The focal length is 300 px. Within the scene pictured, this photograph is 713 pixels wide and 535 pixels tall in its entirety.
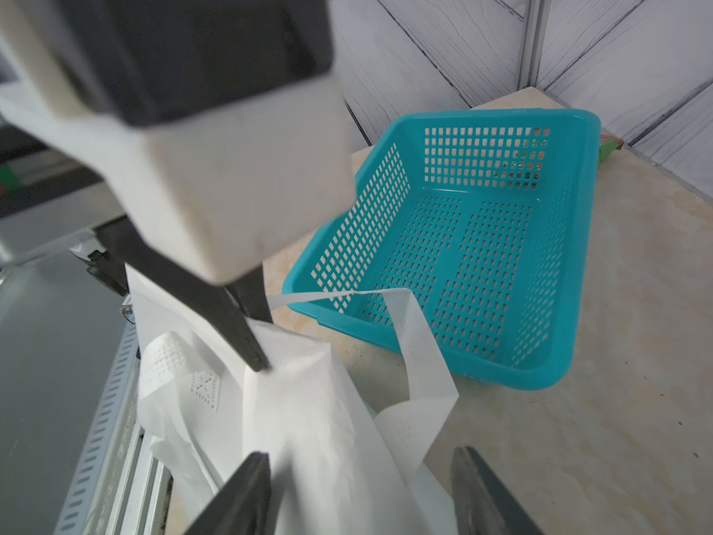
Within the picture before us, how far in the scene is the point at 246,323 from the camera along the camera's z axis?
122 millimetres

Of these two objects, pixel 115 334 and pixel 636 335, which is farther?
pixel 115 334

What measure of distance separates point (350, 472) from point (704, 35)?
21.27 inches

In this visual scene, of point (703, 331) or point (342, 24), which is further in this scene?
point (342, 24)

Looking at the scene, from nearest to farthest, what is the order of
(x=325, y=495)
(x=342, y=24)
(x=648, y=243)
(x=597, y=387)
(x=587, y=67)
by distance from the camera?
(x=325, y=495)
(x=597, y=387)
(x=648, y=243)
(x=587, y=67)
(x=342, y=24)

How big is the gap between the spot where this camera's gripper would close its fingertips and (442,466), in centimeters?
22.7

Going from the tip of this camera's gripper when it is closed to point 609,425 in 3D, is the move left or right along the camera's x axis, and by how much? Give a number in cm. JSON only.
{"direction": "right", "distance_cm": 22.3}

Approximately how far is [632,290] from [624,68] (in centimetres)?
30.3

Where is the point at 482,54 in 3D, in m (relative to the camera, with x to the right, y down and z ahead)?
(0.245, -0.383, 0.605)

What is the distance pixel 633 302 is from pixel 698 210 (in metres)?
0.156

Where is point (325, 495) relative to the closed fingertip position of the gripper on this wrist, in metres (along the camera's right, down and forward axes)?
(-0.010, 0.007, -0.006)

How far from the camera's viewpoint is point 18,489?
1.219 ft

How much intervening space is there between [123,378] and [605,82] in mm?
822

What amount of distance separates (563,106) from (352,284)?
48.6 cm

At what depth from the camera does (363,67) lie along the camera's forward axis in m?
0.647

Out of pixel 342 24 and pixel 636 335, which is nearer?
pixel 636 335

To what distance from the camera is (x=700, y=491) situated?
218mm

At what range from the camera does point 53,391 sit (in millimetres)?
457

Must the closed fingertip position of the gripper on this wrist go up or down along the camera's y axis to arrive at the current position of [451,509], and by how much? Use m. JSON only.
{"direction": "down", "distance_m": 0.137}

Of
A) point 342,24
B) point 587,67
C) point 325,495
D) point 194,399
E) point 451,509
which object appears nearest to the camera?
point 325,495

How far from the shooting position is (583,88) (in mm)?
495

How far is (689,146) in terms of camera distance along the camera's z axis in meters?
0.366

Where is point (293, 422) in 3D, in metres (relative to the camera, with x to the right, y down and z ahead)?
(-0.023, 0.054, 0.109)

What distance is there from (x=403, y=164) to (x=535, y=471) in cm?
39.2

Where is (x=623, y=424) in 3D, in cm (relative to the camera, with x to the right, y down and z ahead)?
(23.4, 12.8, 25.4)

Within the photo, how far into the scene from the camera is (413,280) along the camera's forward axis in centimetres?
40.1

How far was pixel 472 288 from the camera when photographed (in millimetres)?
370
